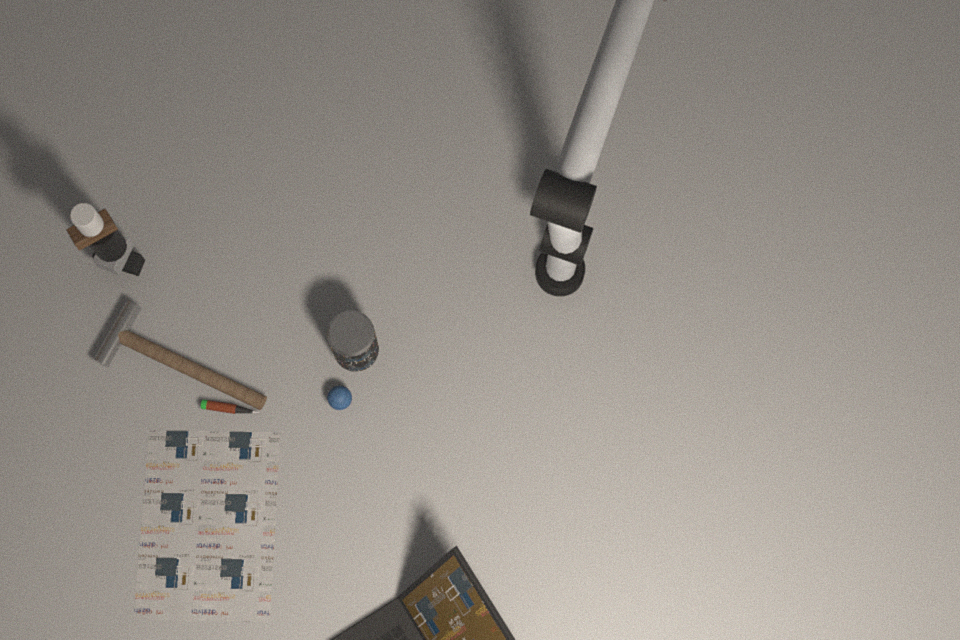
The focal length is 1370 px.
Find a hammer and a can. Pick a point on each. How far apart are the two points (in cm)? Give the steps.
Hammer: at (169, 358), depth ≈ 219.3 cm
Can: at (353, 340), depth ≈ 211.5 cm
Difference in the image plane ≈ 30.4 cm
Depth difference = 219.3 - 211.5 = 7.8 cm
Total distance = sqrt(difference in the image plane^2 + depth difference^2) = sqrt(30.4^2 + 7.8^2) = 31.4 cm
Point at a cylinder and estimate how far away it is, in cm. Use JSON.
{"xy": [86, 219], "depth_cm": 204.4}
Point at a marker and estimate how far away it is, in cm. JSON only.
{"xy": [224, 407], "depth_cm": 218.2}
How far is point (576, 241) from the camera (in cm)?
197.4
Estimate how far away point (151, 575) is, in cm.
212.6
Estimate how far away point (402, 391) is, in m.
2.206
